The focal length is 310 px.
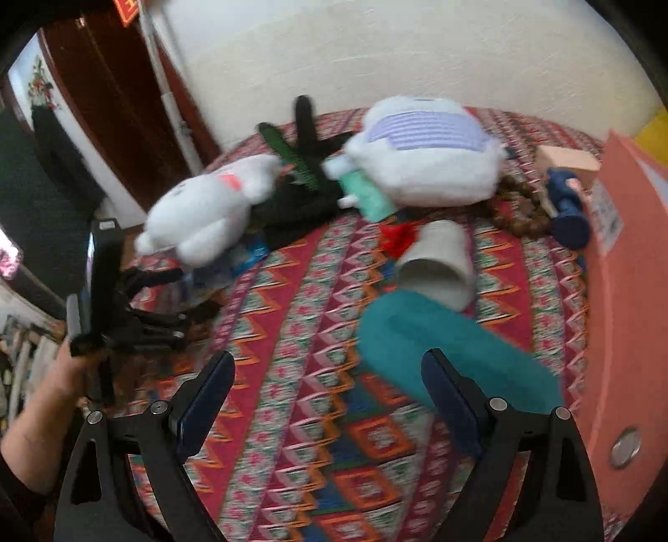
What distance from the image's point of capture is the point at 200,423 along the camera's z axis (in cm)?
6.8

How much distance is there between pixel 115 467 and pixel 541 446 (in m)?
0.101

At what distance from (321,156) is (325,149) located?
0.041 ft

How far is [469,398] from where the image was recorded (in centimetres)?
7.3

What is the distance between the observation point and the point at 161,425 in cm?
5.9

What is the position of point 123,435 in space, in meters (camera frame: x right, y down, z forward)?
(-0.052, 0.034, 0.054)

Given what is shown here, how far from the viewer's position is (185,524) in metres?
0.035

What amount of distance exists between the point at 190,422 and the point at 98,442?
1.00 inches

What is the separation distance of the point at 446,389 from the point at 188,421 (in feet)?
0.232

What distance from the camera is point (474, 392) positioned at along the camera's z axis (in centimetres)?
7.5

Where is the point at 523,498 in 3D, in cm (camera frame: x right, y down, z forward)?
(4.0, 4.5, 4.6)

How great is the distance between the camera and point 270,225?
334mm

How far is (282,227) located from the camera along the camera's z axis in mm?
333

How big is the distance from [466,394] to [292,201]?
0.306 m

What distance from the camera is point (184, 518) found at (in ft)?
0.120

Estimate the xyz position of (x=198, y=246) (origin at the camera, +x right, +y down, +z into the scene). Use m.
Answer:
(-0.156, -0.052, 0.309)

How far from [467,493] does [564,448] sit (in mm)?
33

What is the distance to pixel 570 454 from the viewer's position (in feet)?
0.164
